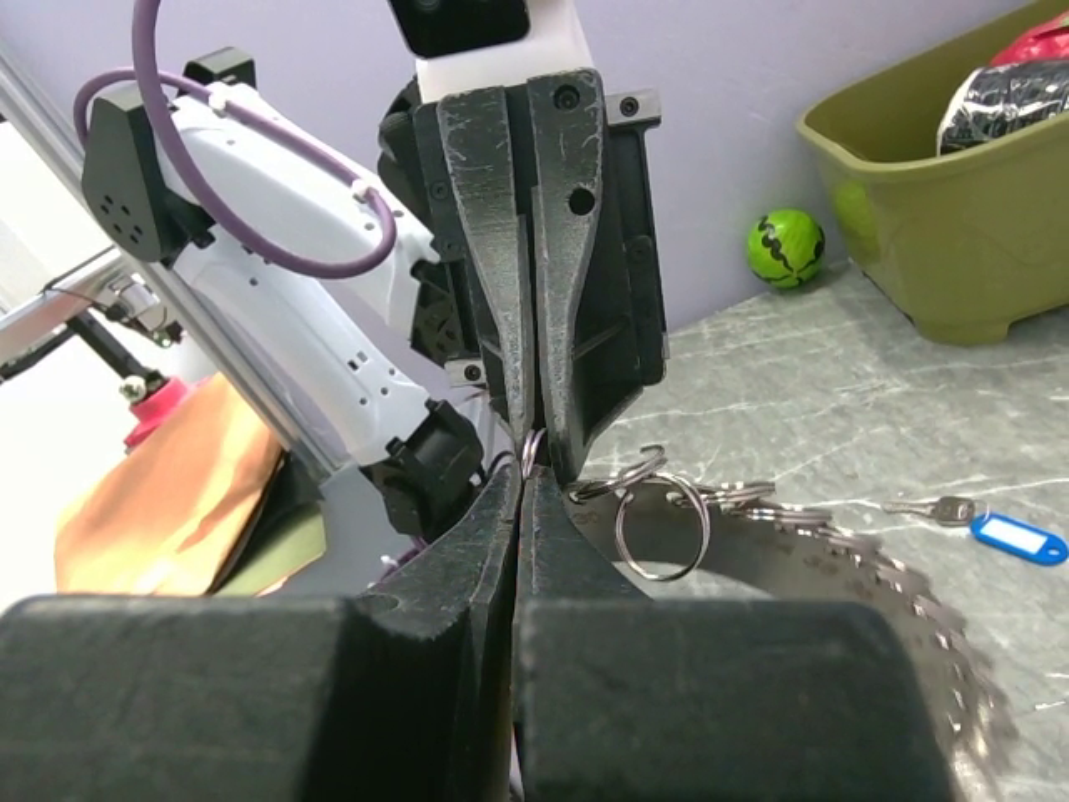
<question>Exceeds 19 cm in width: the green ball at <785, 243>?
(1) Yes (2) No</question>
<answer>2</answer>
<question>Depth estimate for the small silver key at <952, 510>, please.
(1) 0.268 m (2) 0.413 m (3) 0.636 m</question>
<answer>2</answer>
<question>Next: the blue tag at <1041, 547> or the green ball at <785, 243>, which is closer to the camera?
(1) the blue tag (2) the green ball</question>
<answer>1</answer>
